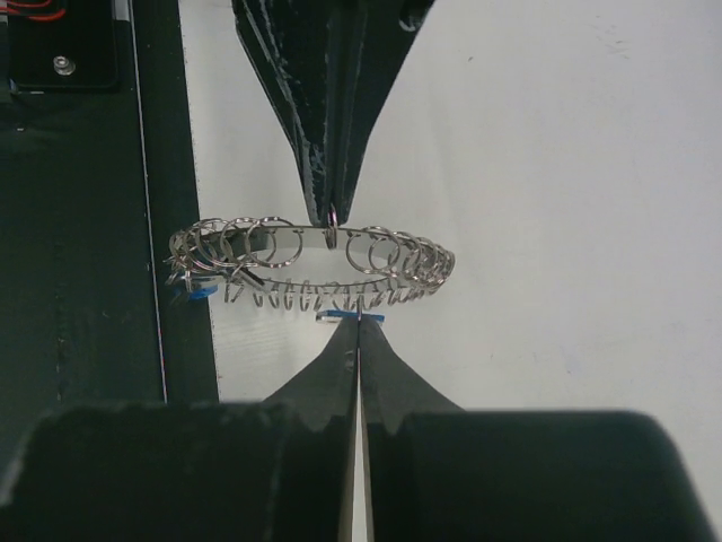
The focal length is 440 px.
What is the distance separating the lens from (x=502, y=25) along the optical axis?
0.458m

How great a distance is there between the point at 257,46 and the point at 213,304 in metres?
0.216

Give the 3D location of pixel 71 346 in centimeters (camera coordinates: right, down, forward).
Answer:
(-19.6, 4.7, 29.4)

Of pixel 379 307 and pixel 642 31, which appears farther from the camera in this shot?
pixel 642 31

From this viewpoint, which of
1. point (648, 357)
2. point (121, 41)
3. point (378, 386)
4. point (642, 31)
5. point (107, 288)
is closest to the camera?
point (378, 386)

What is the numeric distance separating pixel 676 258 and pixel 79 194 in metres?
0.553

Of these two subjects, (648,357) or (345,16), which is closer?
(345,16)

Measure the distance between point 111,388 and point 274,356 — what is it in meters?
0.111

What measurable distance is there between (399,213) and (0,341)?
0.301 m

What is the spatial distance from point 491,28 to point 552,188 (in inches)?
7.05

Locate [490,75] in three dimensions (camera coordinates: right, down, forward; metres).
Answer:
(0.129, -0.203, 0.440)

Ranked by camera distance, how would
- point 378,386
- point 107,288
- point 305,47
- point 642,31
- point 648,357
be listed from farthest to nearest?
1. point 642,31
2. point 648,357
3. point 107,288
4. point 305,47
5. point 378,386

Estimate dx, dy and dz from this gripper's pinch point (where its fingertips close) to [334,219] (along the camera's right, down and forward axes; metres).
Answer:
(-0.009, -0.039, 0.013)

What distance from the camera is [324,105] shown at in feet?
0.410

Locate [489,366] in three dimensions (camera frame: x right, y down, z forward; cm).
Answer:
(10.8, 7.6, 37.6)

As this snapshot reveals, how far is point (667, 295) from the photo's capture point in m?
0.443

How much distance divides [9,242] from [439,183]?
13.06 inches

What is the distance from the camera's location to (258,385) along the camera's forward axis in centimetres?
32.4

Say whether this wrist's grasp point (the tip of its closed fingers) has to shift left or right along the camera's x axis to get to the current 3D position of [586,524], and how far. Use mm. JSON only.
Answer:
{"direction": "right", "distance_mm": 16}

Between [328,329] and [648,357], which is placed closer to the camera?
[328,329]

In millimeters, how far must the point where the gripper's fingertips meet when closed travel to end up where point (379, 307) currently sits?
213

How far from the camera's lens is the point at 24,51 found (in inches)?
12.57

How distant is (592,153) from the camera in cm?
45.5

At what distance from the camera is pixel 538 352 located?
391mm

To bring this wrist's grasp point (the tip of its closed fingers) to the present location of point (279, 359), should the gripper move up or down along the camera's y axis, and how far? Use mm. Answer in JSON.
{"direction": "down", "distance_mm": 45}

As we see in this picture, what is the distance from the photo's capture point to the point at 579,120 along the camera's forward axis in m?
0.459

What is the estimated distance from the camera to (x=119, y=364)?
300mm
